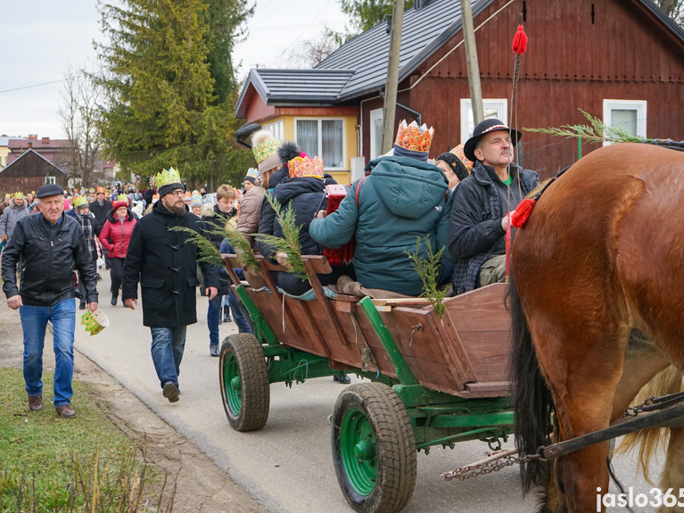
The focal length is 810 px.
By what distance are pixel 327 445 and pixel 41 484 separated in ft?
7.16

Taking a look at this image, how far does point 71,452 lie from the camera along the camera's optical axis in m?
4.95

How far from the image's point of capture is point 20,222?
6.98 metres

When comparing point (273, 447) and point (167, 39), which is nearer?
point (273, 447)

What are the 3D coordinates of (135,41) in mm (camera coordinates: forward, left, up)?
(33531, 8489, 8857)

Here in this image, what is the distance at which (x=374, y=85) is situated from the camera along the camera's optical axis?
17.6 metres

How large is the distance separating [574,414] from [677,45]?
1858 cm

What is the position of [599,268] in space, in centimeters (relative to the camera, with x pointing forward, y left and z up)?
(315, -100, -4)

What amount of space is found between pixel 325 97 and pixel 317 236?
50.5 ft

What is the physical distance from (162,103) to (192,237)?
89.8ft

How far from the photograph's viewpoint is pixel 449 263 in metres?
5.10

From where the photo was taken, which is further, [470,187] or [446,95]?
[446,95]

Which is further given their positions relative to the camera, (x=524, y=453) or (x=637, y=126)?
(x=637, y=126)

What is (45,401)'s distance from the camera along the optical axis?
7.14 m

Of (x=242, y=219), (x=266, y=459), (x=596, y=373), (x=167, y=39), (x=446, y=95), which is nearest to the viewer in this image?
(x=596, y=373)

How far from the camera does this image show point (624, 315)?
10.2ft

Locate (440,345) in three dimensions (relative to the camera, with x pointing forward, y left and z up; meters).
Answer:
(4.02, -0.48, -0.44)

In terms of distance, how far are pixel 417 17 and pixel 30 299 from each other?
17038 millimetres

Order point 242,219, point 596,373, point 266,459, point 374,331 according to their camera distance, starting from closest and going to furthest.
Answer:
1. point 596,373
2. point 374,331
3. point 266,459
4. point 242,219

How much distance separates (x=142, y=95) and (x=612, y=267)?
3192 centimetres

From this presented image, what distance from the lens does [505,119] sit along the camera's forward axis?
19.2 meters

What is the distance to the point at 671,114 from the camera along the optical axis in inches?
754

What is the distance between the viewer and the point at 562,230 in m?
3.31
